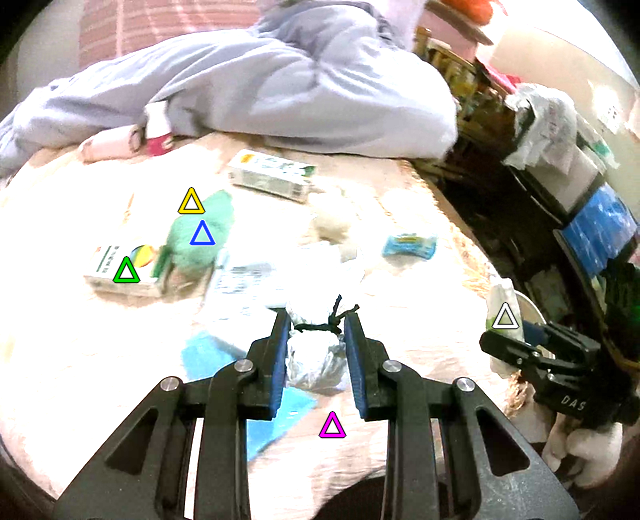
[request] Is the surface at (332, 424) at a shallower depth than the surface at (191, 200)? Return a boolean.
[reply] True
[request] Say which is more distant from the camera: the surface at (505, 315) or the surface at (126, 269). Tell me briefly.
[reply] Farther: the surface at (126, 269)
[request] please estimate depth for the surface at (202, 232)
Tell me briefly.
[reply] About 22.2 cm from the camera.
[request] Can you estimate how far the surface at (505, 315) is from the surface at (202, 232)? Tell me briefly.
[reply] roughly 27.1 cm
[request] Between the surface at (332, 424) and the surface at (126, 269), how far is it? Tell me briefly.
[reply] Estimated: 24.1 cm.
